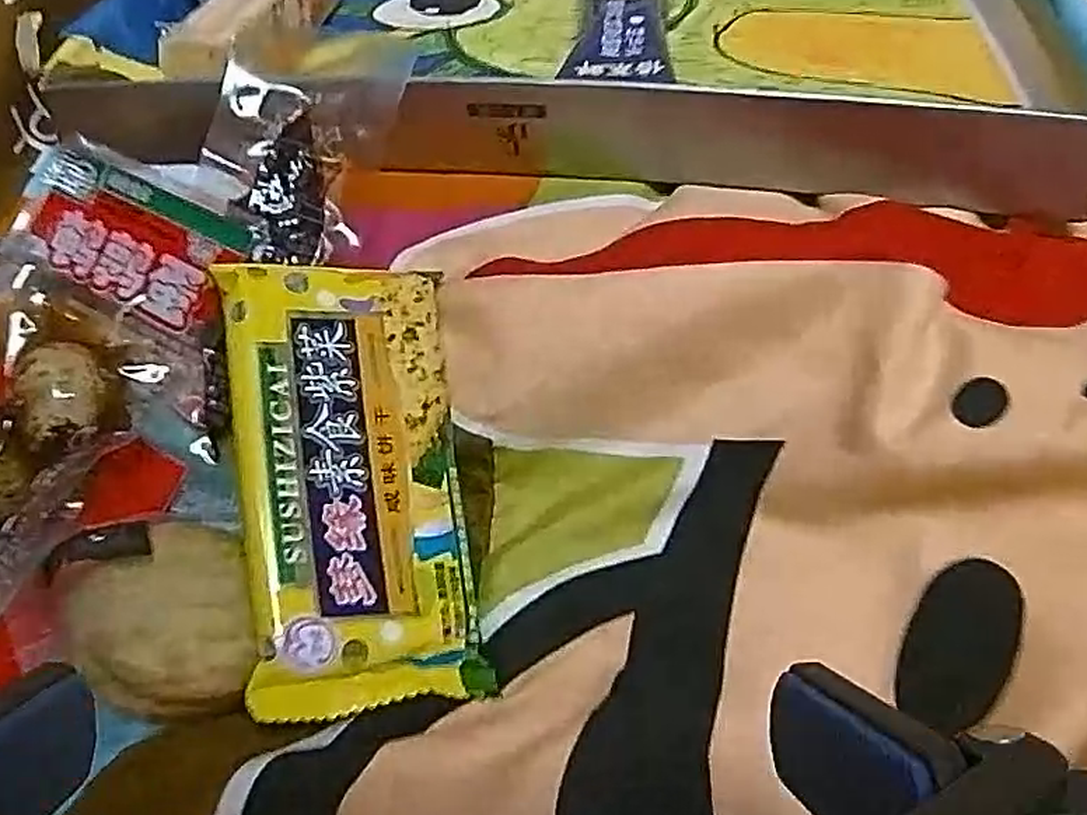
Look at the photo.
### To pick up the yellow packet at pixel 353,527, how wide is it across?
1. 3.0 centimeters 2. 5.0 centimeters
2

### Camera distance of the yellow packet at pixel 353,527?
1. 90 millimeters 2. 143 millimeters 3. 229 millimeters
3

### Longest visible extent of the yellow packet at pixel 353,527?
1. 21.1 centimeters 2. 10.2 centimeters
2

